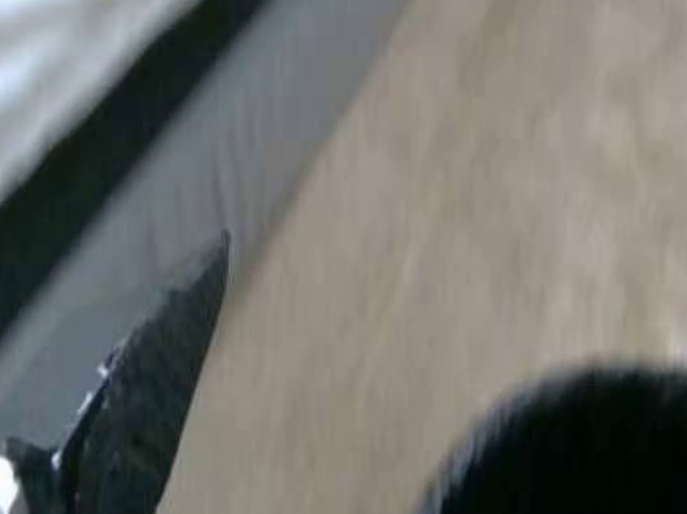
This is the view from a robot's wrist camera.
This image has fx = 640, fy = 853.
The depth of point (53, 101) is 393 mm.
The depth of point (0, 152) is 365 mm.
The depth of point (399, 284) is 736 mm.
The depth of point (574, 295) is 722 mm.
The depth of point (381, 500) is 590 mm.
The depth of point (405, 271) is 746 mm.
